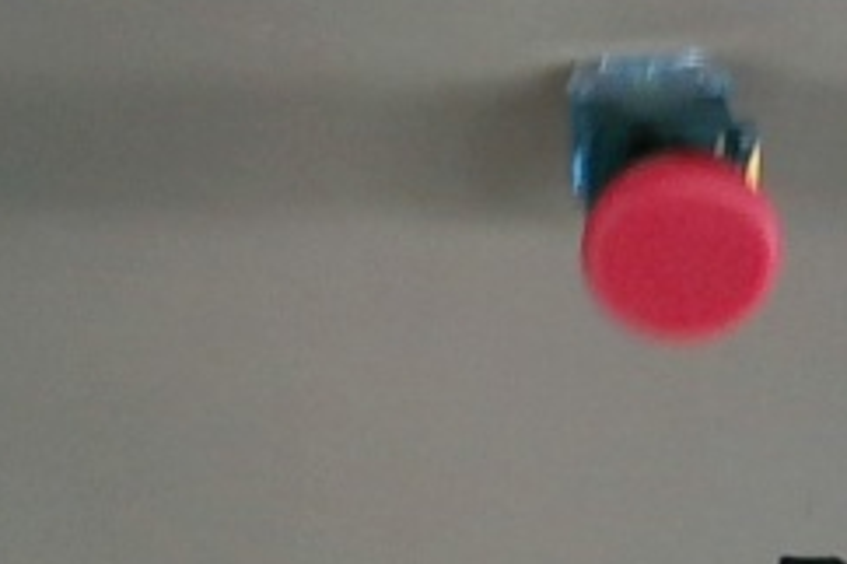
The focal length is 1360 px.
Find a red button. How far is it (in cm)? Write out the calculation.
Location: (680, 239)
Endpoints: (616, 314), (747, 183)
Apparent size = √((747 − 616)² + (314 − 183)²) = 185 px
Real size ≈ 3.6 cm
Depth = focal length × real size ÷ apparent size = 1360 × 3.6 ÷ 185 = 26.5 cm
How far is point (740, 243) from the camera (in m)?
0.26
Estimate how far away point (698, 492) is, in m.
0.37
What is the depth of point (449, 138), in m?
0.33
